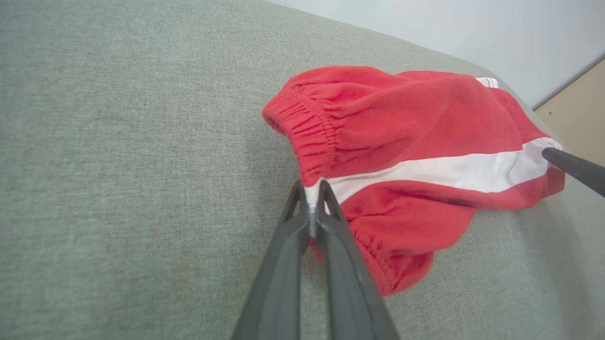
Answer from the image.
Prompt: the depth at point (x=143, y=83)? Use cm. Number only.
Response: 13.9

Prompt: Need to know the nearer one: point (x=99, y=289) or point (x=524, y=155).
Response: point (x=99, y=289)

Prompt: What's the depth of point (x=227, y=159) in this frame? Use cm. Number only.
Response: 13.4

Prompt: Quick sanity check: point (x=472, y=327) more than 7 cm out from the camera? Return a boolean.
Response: true

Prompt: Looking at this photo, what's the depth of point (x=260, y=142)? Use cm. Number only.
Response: 14.8

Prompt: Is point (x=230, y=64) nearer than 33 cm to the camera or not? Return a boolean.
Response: true

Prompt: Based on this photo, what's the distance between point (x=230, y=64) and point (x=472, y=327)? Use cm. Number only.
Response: 26.1

